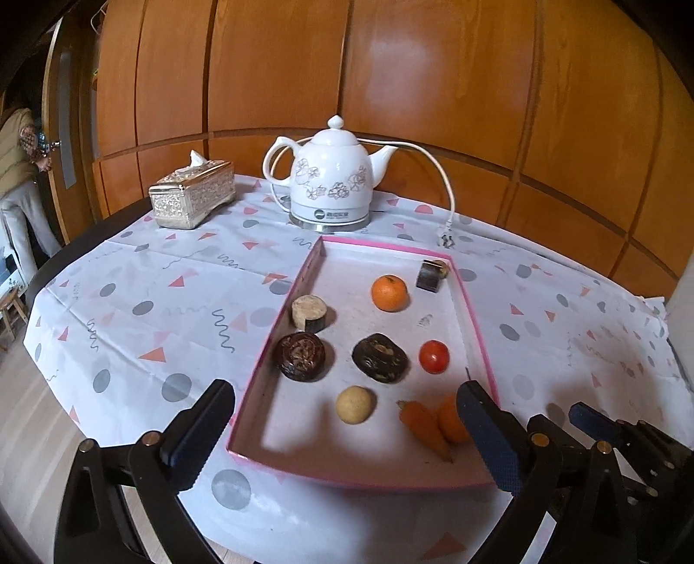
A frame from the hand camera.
**Question:** Sweeping your gaze up the frame from its lower edge, which would you notice first, the tangerine at (390, 293) or the carrot?
**Answer:** The carrot.

**Question:** A shout from the camera bounces off each object. Which of the tangerine at (390, 293) or the carrot sends its echo back slower?
**Answer:** The tangerine.

**Question:** If you scatter-plot the objects' pixel coordinates on matplotlib's default y-up axes without inverting them, which of the tangerine at (390, 293) or the carrot is plotted higher?
**Answer:** The carrot.

